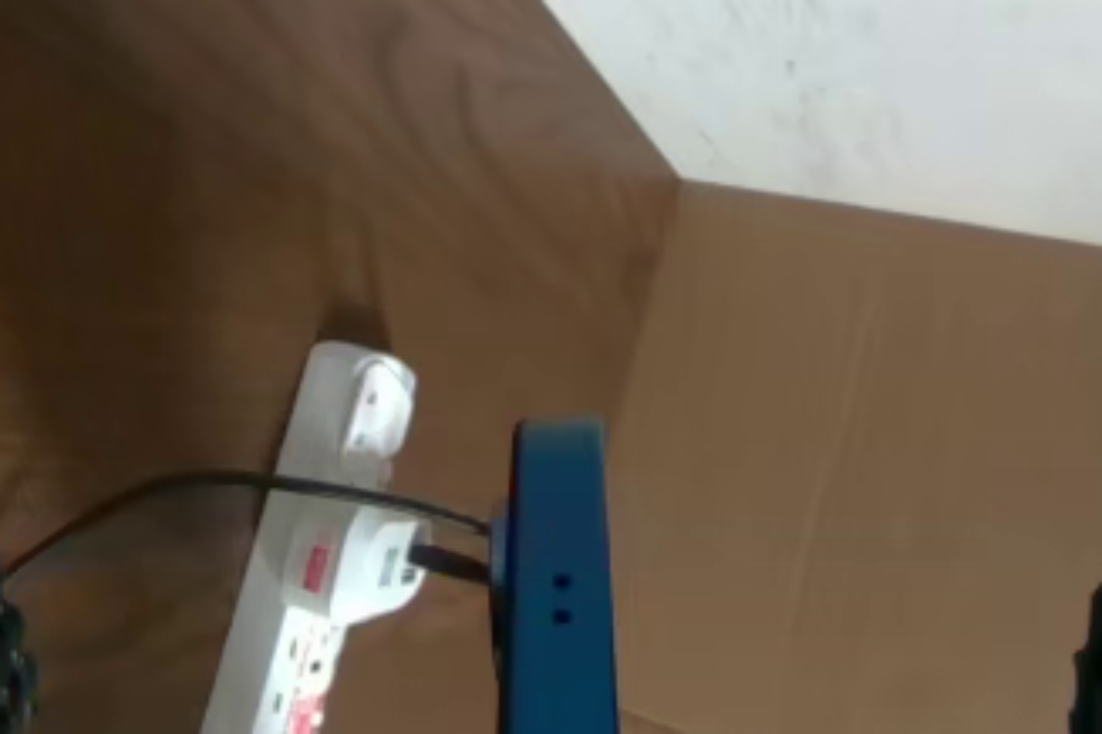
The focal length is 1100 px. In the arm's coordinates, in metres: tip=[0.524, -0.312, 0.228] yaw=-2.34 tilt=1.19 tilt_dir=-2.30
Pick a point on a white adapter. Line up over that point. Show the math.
White adapter: at (328, 577)
Where the gripper would land: left of the image
Offset right in the image ~ 0.209 m
Offset up in the image ~ -0.212 m
Image right, in the arm's axes = (cos(yaw), sin(yaw)) = (cos(-2.34), sin(-2.34)) = (-0.696, -0.718)
Image up, in the arm's axes = (-sin(yaw), cos(yaw)) = (0.718, -0.696)
Move = offset right * image right + offset up * image up = 0.209 * (-0.696, -0.718) + (-0.212) * (0.718, -0.696) = (-0.298, -0.003) m
Goal = tip + move = (0.524, -0.312) + (-0.298, -0.003) = (0.226, -0.315) m
Length of the move = sqrt((-0.298)**2 + (-0.003)**2) = 0.298 m
Already lined up (within 0.02 m)? 0.298 >= 0.02, so no
